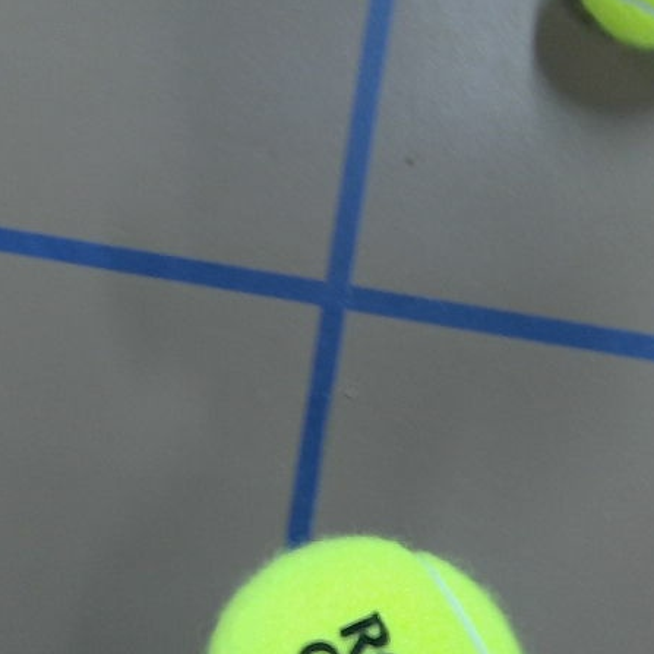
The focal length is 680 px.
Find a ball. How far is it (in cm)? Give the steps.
Location: (278, 619)
Endpoints: (227, 606), (498, 606)
Span in the image = 498 - 227 = 271 px
Actual span ~ 4.6 cm
Distance = focal length * actual span / span in the image = 680 * 4.6 / 271 = 11.5 cm
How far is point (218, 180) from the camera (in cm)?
26.7
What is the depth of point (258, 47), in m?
0.27
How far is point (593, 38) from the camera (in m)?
0.26
